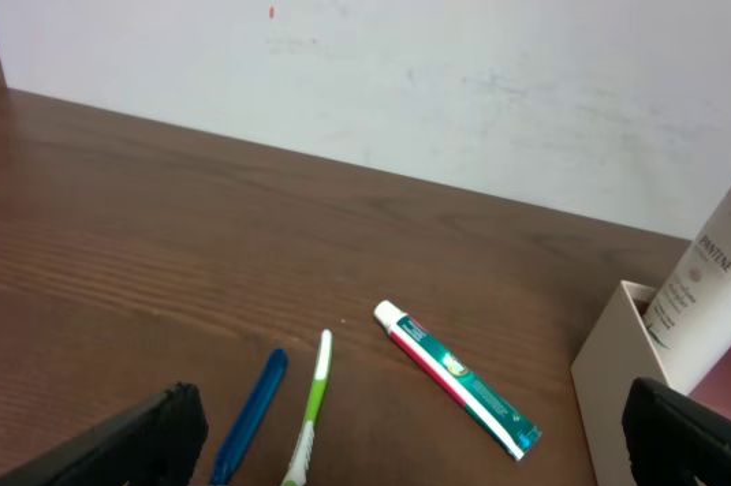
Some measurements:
To drag the toothpaste tube away from the white cap at 390,314, should I pull it leftward in the picture?
no
Seen by the camera, which item is not farther left, the white cap at 390,314 or the toothpaste tube?
the toothpaste tube
In pixel coordinates with the origin at the top-left and y increasing downward, which has the smaller y value: the white cap at 390,314 or the toothpaste tube?
the white cap
